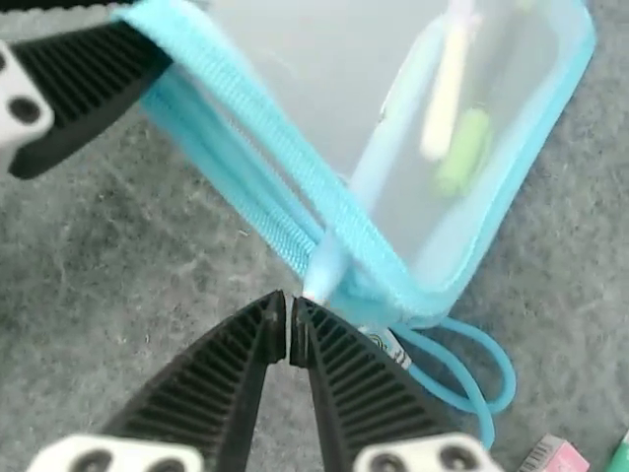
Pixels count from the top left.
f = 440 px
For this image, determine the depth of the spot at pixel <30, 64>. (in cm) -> 11.5 cm
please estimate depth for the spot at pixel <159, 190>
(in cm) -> 20.3 cm
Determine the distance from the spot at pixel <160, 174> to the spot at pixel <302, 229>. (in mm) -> 74 mm
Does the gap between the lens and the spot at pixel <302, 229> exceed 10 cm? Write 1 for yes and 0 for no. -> 1
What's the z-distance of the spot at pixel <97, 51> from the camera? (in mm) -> 128 mm
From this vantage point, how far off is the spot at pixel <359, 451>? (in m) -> 0.079 m
